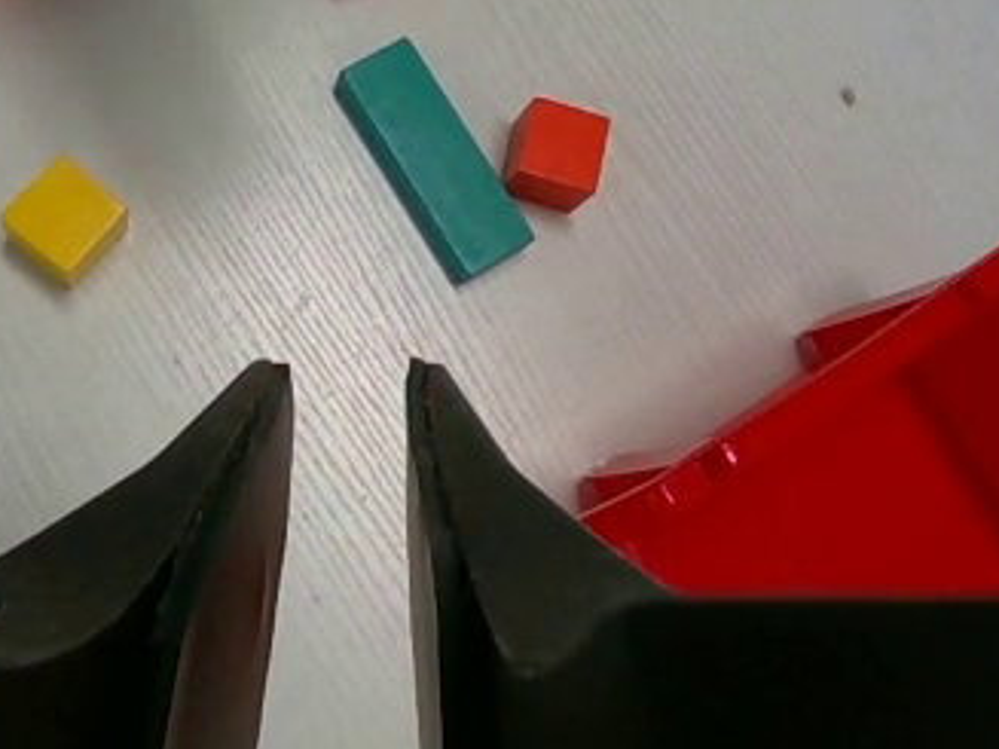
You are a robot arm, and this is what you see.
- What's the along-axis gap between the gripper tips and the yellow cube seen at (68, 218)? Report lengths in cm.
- Roughly 13.4 cm
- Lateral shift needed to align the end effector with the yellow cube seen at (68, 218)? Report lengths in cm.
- Left: 8.5 cm
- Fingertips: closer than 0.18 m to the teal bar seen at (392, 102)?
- No
